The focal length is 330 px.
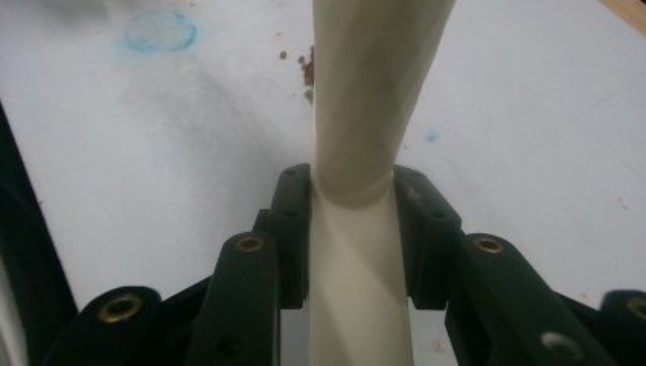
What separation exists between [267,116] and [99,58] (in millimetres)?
122

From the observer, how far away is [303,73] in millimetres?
240

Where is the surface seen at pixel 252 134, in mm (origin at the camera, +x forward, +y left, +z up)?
(213, 45, 31)

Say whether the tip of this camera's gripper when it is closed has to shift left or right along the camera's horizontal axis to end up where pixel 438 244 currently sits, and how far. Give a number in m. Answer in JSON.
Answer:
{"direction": "right", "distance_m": 0.018}

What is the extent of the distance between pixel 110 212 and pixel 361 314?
163 mm

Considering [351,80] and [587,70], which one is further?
[587,70]

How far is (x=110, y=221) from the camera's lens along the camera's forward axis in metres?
0.18

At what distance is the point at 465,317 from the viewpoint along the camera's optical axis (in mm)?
69

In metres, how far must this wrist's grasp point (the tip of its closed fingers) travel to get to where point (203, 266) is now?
0.10

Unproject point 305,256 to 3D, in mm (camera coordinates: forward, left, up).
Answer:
(83, 4, -19)

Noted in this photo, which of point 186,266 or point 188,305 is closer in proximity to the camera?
point 188,305

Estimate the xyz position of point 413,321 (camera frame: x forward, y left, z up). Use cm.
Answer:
(17.6, -4.9, -7.4)

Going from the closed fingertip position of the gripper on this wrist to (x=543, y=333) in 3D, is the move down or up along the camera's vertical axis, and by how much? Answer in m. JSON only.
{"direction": "down", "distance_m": 0.016}

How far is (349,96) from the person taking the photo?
0.07 metres

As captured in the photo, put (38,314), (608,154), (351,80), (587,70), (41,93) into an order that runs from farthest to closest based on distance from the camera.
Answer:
(587,70)
(608,154)
(41,93)
(38,314)
(351,80)

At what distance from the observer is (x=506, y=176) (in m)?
0.23

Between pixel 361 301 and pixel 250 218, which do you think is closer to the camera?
pixel 361 301

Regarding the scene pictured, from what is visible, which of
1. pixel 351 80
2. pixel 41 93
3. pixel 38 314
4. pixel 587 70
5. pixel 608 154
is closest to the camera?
pixel 351 80

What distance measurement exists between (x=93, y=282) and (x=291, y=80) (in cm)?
17.0

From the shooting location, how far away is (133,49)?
0.23 m

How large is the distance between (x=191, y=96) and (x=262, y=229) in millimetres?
170

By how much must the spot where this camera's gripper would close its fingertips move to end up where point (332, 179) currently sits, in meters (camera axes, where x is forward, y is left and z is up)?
(-0.021, 0.006, 0.008)

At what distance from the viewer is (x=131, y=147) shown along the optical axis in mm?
199

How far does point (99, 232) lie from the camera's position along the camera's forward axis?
0.17 meters

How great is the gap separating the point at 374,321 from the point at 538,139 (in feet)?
0.76

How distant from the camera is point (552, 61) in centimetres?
28.4

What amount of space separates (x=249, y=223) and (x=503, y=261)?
0.473ft
